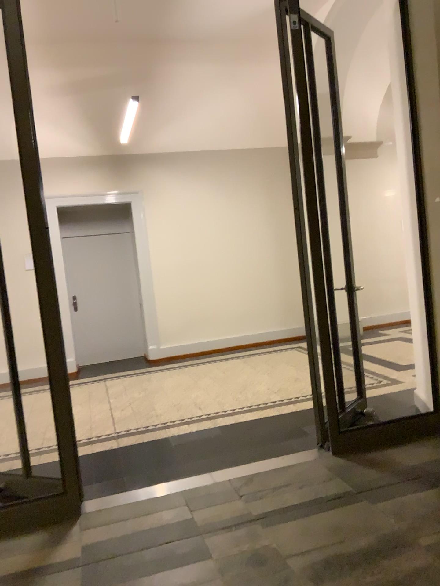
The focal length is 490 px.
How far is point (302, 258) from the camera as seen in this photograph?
334cm

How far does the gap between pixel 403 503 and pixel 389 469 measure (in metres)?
0.40

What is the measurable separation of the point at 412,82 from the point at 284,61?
38.0 inches

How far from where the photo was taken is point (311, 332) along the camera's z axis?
3.37 metres

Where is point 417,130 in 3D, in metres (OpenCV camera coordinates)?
(1.40, -1.11, 3.46)

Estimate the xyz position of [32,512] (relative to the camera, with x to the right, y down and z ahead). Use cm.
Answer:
(-109, 132, 284)

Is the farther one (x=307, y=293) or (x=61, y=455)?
(x=307, y=293)

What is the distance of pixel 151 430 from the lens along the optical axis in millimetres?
4137

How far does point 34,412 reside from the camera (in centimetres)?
440

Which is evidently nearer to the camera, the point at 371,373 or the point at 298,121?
the point at 298,121

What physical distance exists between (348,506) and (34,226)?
2333mm

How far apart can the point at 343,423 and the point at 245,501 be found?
3.32 ft

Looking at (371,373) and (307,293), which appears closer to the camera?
(307,293)

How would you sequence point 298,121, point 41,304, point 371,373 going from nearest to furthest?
point 41,304 → point 298,121 → point 371,373

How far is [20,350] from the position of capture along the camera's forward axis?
10.4 feet

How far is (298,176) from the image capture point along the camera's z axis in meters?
3.32

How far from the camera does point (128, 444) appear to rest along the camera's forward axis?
3832mm

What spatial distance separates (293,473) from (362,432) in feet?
2.04

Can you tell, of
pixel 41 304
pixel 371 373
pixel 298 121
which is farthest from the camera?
pixel 371 373

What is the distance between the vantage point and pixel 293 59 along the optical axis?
125 inches

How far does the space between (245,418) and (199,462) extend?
0.87 meters

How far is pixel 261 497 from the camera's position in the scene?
9.29 ft

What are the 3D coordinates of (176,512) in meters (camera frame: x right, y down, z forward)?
(-0.24, 1.27, 2.75)
